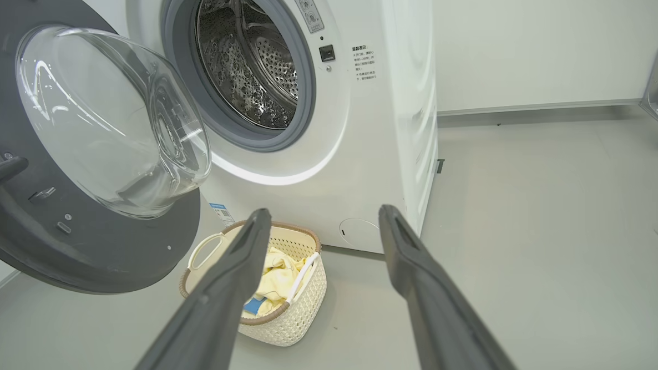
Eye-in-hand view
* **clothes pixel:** (276,268)
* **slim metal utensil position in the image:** can't see any slim metal utensil
